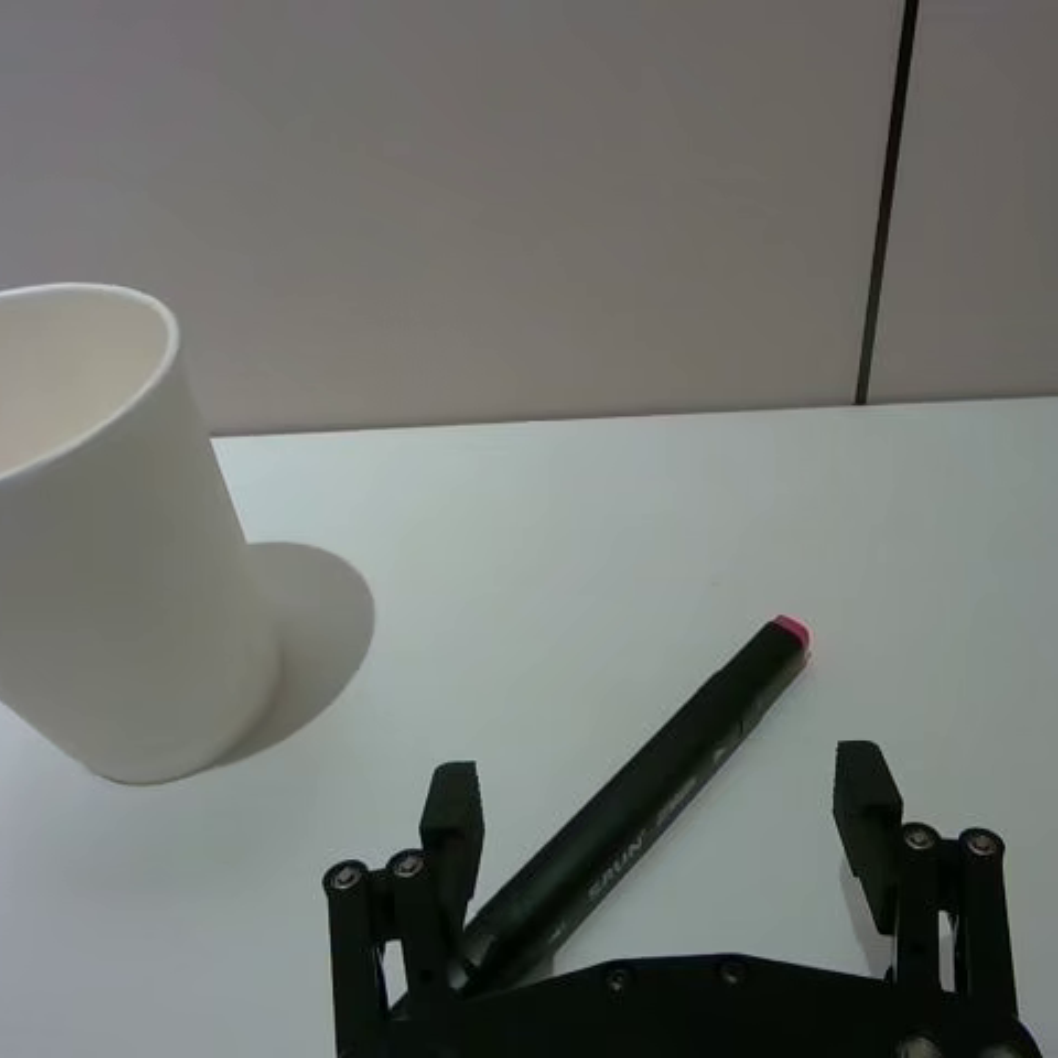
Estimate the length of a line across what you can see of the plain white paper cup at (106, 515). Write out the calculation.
True span ≈ 13.4 cm
Edges: (106, 287), (106, 776)
Apparent span = 776 - 287 = 489 px
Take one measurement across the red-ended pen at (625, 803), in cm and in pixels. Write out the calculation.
True span ≈ 1.8 cm
Edges: (607, 785), (657, 834)
Apparent span = sqrt((657 - 607)^2 + (834 - 785)^2) = 70 px
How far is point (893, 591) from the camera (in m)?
0.286
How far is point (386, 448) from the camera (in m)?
0.355
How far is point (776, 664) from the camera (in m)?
0.249
